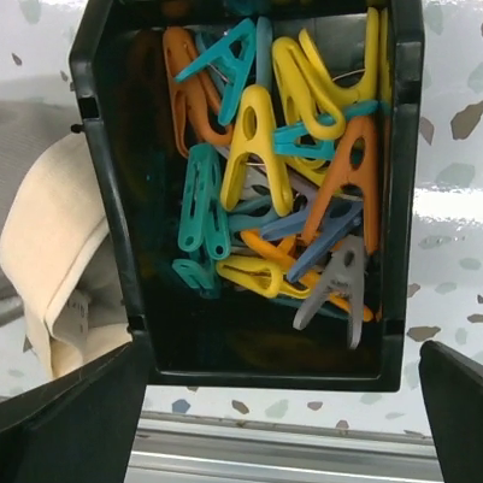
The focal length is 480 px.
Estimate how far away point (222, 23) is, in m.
0.212
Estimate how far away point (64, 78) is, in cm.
24.1
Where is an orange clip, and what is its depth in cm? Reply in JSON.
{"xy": [193, 99], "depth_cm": 21.3}
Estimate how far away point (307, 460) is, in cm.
34.1
